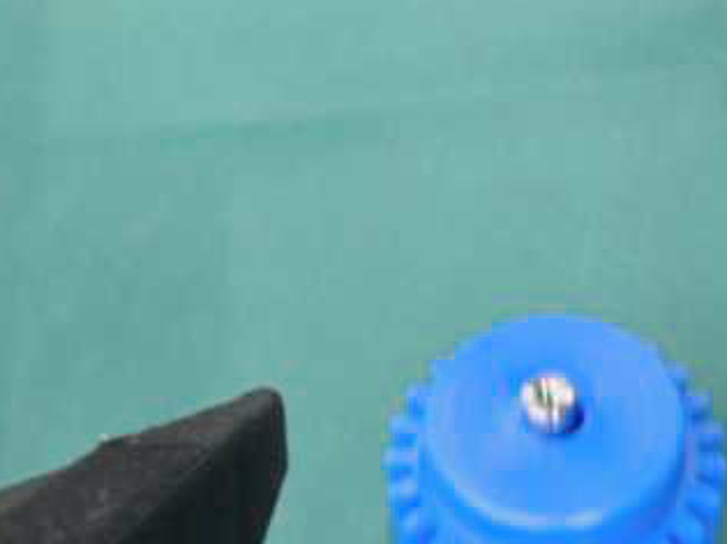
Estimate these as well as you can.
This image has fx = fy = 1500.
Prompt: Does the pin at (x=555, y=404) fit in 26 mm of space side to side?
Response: Yes.

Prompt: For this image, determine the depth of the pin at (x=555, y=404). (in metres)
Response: Somewhere near 0.331 m.

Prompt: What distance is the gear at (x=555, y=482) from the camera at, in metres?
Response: The gear at (x=555, y=482) sits about 0.325 m away.

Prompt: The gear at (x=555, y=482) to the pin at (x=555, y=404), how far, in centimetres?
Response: Best guess: 1.8 cm.

